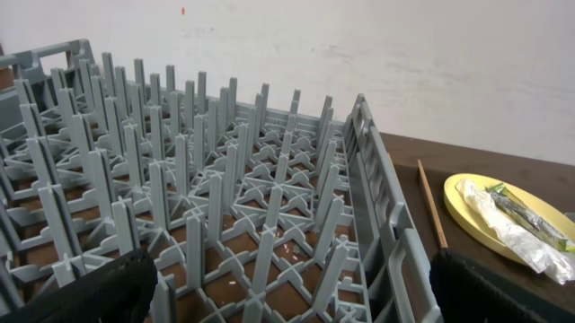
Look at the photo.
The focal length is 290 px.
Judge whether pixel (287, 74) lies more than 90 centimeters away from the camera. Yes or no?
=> no
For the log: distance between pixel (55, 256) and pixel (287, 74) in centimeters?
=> 45.6
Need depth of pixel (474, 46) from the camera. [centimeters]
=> 54.0
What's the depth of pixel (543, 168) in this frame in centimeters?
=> 61.9
